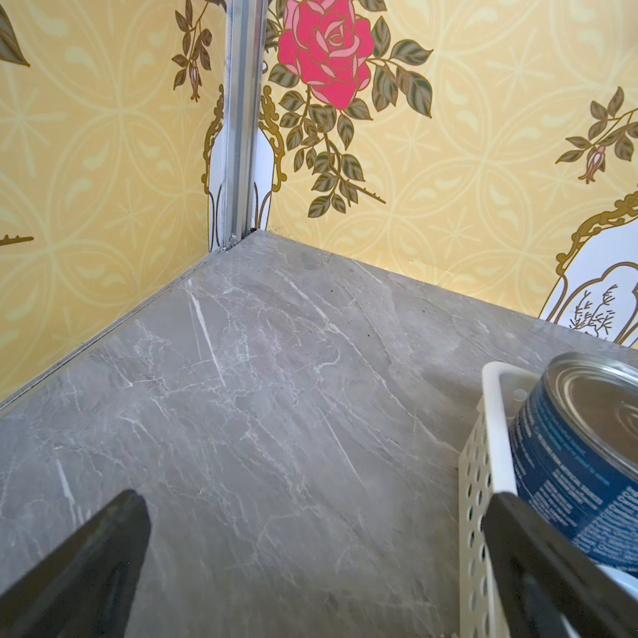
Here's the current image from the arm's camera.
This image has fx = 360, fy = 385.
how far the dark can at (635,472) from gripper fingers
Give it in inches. about 5.4 inches
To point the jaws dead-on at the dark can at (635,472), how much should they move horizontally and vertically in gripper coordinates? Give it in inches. right by 5.1 inches, down by 1.2 inches
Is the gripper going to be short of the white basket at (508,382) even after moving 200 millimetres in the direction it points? no
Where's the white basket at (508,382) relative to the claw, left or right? right
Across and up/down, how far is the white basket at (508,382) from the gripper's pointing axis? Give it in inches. right by 5.0 inches, down by 2.1 inches
